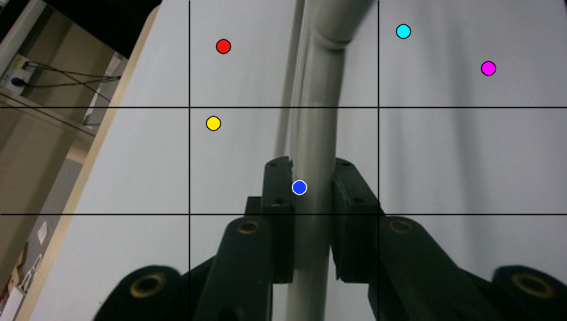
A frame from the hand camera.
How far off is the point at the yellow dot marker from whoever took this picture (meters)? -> 0.296
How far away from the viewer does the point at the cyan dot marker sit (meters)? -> 0.214
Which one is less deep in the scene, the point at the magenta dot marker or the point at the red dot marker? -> point at the magenta dot marker
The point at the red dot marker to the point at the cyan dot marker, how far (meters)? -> 0.212
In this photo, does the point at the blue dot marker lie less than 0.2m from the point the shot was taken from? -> Yep.
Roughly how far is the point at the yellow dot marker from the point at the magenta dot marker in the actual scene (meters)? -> 0.231
